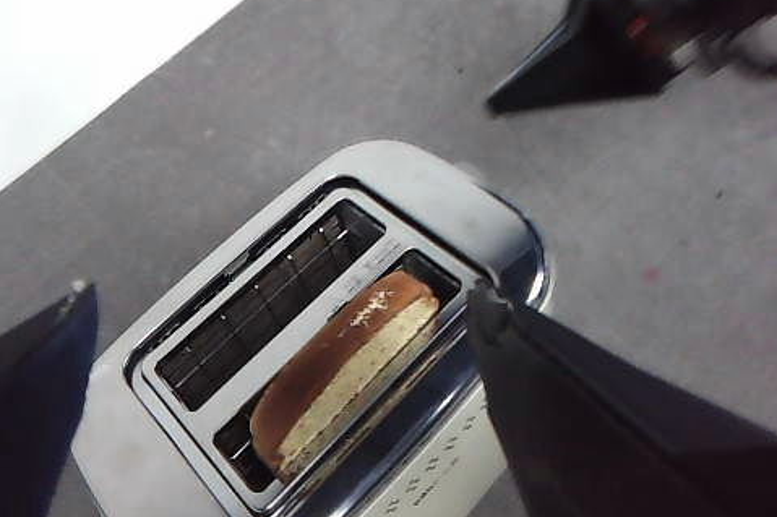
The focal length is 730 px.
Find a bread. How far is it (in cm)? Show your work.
Location: (313, 396)
Opposite edges: (258, 455), (423, 282)
Span in the image = sqrt((423 - 258)**2 + (455 - 282)**2) = 239 px
True span ~ 10.7 cm
Distance = focal length * true span / span in the image = 730 * 10.7 / 239 = 32.7 cm
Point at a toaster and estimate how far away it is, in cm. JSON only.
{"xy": [172, 472], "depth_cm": 34.6}
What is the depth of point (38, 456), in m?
0.105
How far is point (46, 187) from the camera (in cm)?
75.9
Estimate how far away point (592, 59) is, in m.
0.372
